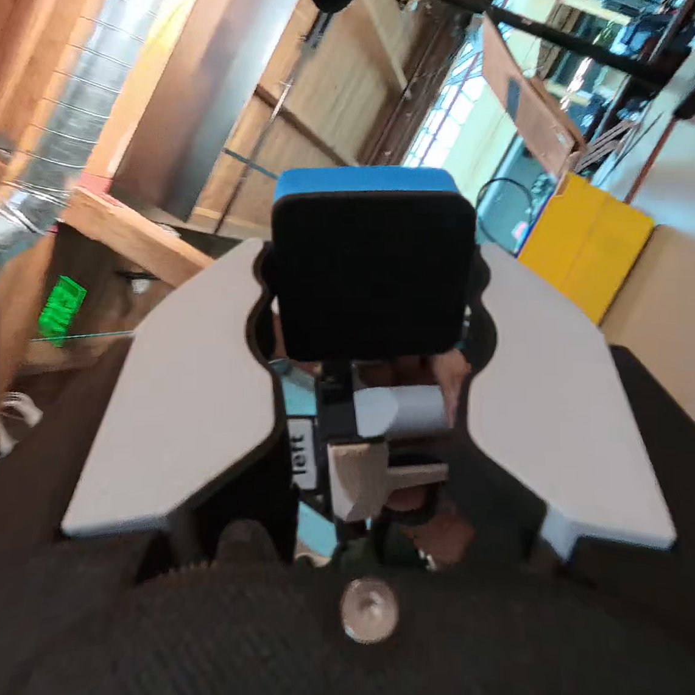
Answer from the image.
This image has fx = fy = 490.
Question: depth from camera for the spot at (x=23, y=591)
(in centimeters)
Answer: ~6.2 cm.

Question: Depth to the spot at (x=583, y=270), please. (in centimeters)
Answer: ~47.4 cm.

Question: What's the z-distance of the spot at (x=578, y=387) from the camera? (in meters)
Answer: ~0.083 m.

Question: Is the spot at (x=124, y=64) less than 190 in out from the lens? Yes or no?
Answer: Yes.

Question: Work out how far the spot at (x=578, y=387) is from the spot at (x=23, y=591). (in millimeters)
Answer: ~81 mm.

